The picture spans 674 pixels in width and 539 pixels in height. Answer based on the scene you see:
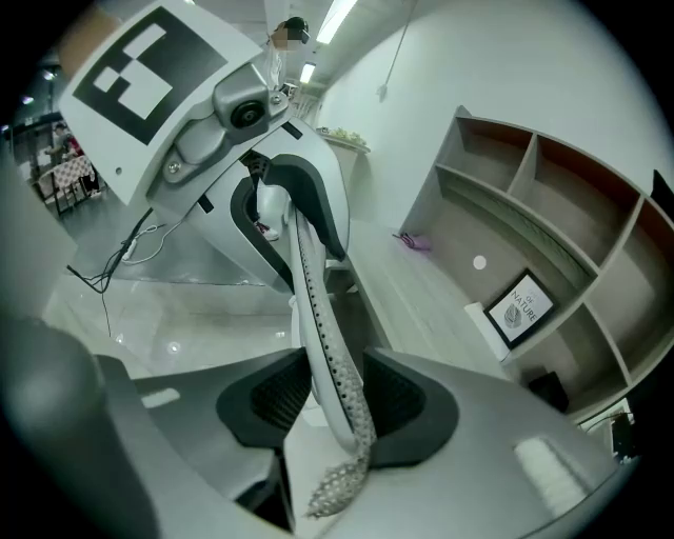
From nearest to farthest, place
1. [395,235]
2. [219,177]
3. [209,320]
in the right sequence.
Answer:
1. [219,177]
2. [395,235]
3. [209,320]

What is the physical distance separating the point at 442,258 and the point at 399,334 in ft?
1.587

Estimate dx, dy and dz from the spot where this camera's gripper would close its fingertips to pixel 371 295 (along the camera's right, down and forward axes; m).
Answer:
(0.088, 0.003, 0.259)

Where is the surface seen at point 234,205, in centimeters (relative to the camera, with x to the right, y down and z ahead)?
(-6.2, -4.0, 8.4)

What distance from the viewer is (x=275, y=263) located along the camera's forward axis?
0.349 feet

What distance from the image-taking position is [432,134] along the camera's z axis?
58.8 centimetres

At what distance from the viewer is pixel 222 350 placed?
73.4 centimetres

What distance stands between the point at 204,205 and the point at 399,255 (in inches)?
22.34

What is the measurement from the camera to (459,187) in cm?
49.2

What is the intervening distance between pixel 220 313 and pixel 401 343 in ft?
3.451

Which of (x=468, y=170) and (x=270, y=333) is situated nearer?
(x=468, y=170)

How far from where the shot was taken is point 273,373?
6.0 centimetres

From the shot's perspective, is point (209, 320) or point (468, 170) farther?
point (209, 320)

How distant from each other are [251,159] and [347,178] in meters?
1.030

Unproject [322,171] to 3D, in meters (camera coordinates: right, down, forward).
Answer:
(-0.010, -0.071, 0.102)

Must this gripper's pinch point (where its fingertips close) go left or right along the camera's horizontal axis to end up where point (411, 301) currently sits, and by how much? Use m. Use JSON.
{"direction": "right", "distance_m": 0.199}

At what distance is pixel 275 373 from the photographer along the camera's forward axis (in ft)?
0.198

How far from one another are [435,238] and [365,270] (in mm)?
440

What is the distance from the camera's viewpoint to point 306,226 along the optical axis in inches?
5.27

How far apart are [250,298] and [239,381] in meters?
0.956

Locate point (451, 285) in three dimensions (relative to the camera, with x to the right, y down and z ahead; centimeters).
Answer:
(41.9, 5.3, 50.7)

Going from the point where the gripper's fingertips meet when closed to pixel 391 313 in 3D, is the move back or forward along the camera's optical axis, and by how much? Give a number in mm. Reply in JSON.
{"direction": "forward", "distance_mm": 231}

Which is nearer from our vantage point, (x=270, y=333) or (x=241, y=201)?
(x=241, y=201)

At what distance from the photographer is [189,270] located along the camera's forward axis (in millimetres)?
757

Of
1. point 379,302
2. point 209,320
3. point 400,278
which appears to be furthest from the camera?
point 209,320

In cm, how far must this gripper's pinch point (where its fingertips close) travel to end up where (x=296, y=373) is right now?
3.2

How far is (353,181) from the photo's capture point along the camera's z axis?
1.380 m
